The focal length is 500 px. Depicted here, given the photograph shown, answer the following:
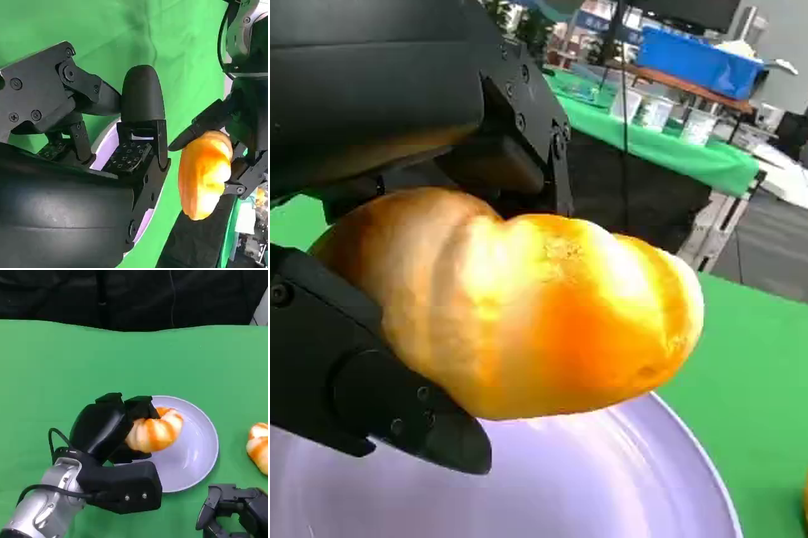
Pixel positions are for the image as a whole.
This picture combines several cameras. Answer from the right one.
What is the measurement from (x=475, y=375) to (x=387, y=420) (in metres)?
0.019

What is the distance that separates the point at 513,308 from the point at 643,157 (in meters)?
0.890

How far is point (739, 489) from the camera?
0.263m

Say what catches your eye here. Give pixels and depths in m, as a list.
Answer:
- plate [588, 505]: 0.216 m
- bread [524, 310]: 0.100 m

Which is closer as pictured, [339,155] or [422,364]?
[339,155]

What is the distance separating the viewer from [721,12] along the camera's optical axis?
2.137m

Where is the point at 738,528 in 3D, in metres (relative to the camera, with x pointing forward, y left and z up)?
(0.203, -0.078, -0.103)

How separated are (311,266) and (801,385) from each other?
40.0 centimetres

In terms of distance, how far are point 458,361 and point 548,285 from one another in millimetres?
24

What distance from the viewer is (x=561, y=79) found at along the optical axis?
1173 millimetres

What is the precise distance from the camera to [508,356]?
0.099 metres

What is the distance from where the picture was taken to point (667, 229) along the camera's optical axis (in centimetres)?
100.5

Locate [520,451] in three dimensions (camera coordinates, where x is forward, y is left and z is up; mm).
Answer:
(227, 9, -84)

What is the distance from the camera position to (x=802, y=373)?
413 millimetres

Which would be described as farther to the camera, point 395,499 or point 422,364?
point 395,499

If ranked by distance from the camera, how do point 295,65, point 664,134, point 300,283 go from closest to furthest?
point 295,65 → point 300,283 → point 664,134

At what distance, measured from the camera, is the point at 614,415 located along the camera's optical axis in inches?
10.41

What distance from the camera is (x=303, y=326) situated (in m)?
0.081
